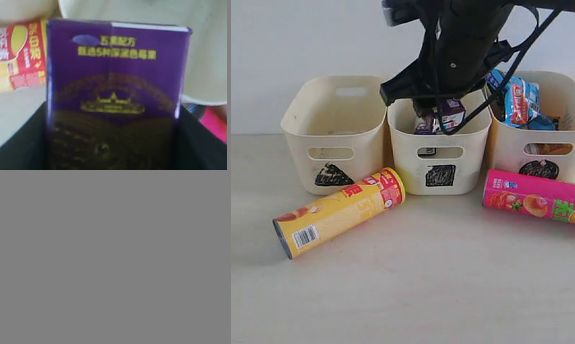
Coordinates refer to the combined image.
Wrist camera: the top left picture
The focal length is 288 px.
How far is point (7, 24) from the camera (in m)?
0.317
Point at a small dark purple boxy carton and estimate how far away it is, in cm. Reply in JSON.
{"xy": [116, 80], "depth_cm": 8.8}
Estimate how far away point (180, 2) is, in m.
0.385
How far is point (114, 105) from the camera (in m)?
0.090
